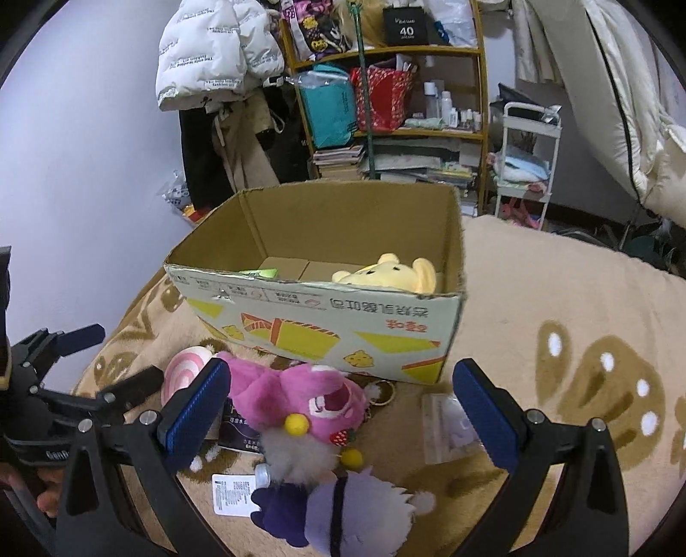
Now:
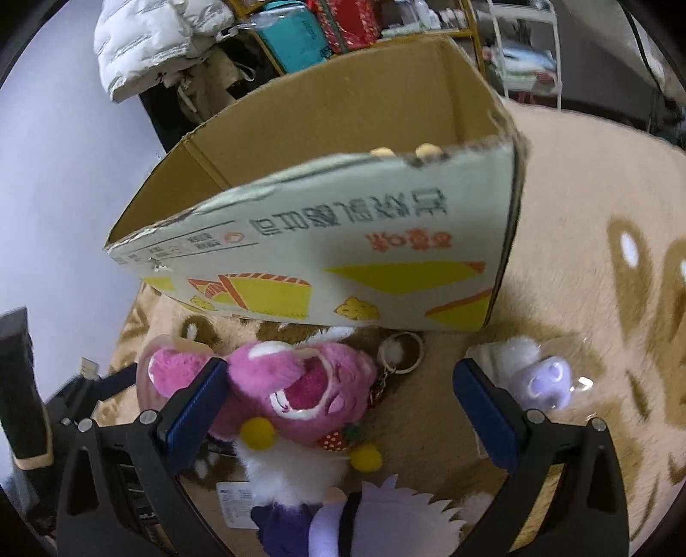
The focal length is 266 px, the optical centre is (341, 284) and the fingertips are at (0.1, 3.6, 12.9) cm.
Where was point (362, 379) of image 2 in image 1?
[359, 401]
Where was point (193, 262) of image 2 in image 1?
[262, 305]
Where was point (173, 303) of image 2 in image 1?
[194, 324]
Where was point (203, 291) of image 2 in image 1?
[246, 324]
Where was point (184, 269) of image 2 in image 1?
[246, 306]
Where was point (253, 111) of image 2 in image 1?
[303, 195]
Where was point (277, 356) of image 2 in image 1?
[330, 372]
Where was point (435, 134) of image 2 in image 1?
[428, 251]
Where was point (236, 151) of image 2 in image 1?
[279, 219]
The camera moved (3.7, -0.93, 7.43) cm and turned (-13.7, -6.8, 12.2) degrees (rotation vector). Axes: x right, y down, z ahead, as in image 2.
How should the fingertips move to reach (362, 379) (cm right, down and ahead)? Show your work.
In image 1: (359, 401)
Lens distortion: too large to triangulate
Depth ≈ 11.4 cm
Right of the camera ≈ 1.0 cm
Down from the camera ≈ 4.3 cm
From the fingertips = (right, down, depth) - fingertips = (1.0, 4.3, 11.4) - (0.1, 3.6, 12.9) = (0.9, 0.7, -1.5) cm
Between the fingers? yes
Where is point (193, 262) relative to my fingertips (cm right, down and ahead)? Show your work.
In image 1: (262, 305)
Lens distortion: too large to triangulate
Depth ≈ 11.2 cm
Right of the camera ≈ -7.0 cm
Down from the camera ≈ -1.1 cm
From the fingertips = (right, down, depth) - fingertips = (-7.0, -1.1, 11.2) - (0.1, 3.6, 12.9) = (-7.1, -4.7, -1.7) cm
Between the fingers? no
